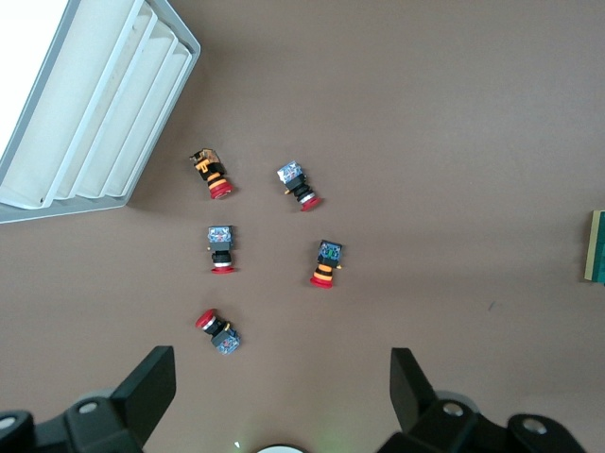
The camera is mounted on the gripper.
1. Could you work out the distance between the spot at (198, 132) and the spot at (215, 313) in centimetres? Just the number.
30.7
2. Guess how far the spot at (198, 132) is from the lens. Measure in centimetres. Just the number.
59.4
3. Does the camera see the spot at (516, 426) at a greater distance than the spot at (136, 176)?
no
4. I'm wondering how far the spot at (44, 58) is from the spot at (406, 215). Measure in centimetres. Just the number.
51.2
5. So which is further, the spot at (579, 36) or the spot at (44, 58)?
spot at (579, 36)
